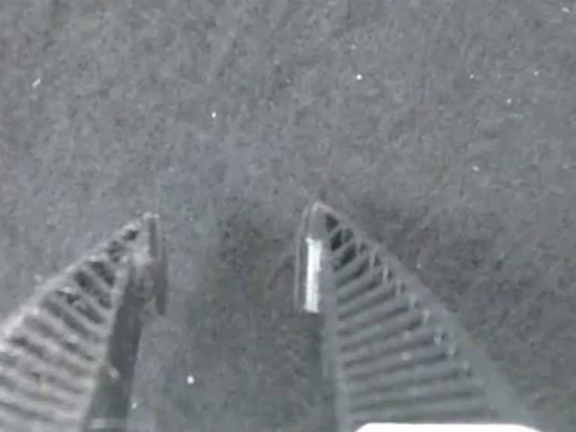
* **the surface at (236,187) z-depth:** 13.9 cm
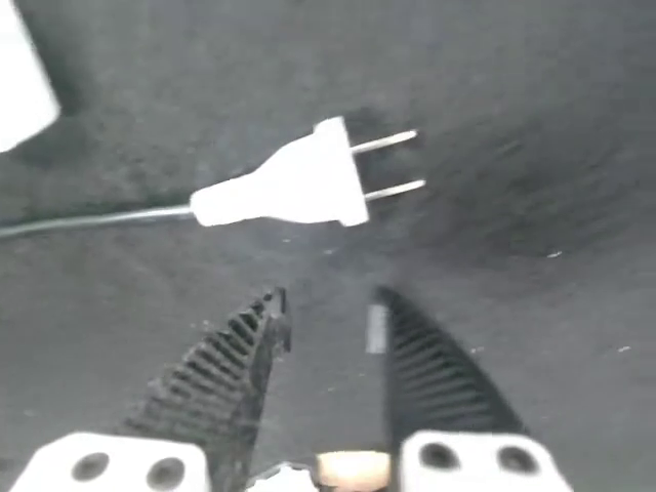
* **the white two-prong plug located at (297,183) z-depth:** 10.9 cm
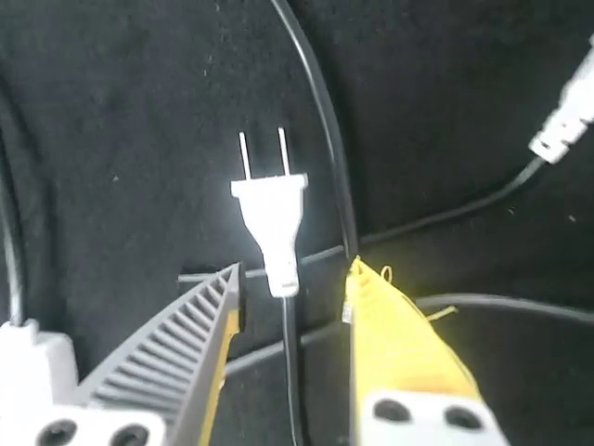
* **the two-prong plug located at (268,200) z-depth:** 13.2 cm
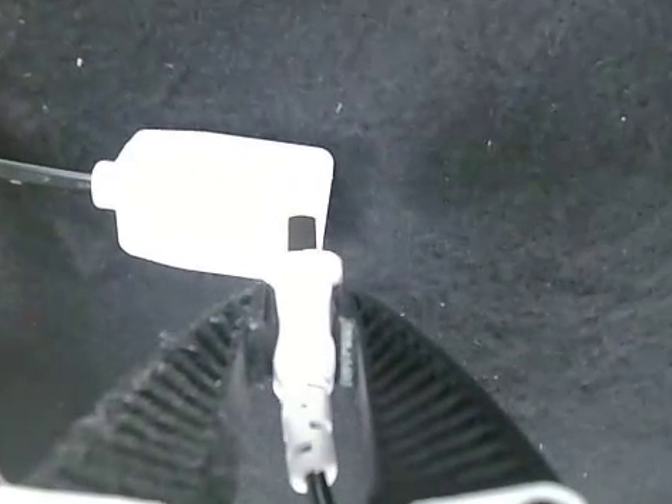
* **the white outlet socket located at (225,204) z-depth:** 14.5 cm
